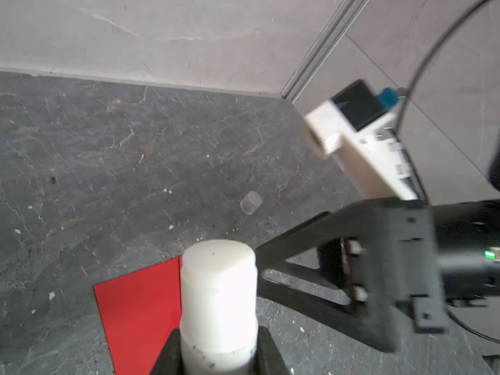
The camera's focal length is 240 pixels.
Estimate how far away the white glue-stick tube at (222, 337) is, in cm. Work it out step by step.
Actual size ≈ 2.3 cm
Edges: (180, 337), (257, 337)
Size in pixels = 257 - 180 = 77 px
Depth = focal length · actual size / size in pixels = 240 · 2.3 / 77 = 7.2 cm
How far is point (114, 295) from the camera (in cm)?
24.4
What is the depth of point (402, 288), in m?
0.121
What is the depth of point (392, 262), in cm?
11.5
